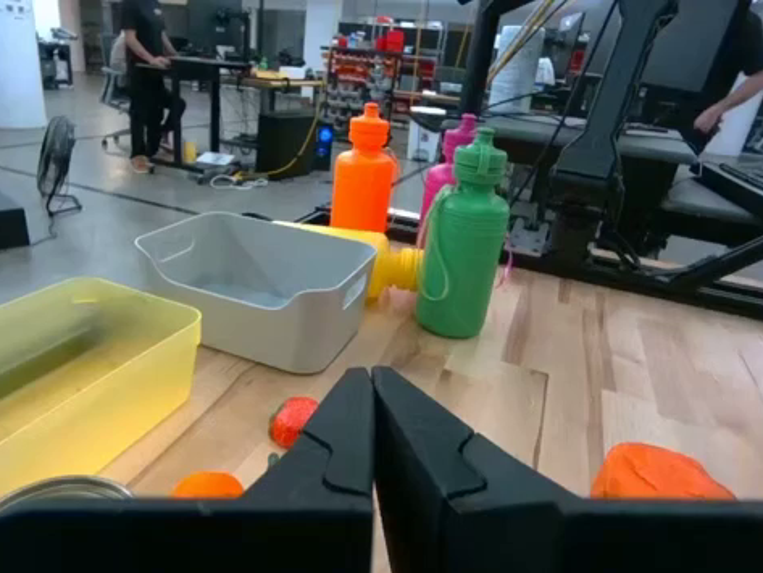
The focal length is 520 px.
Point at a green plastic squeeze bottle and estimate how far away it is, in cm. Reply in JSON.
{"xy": [468, 223], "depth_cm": 46.7}
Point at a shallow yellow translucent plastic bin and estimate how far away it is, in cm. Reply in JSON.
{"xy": [5, 402], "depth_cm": 36.2}
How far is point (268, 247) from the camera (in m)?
0.548
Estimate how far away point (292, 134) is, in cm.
485.5
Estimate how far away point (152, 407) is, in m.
0.351
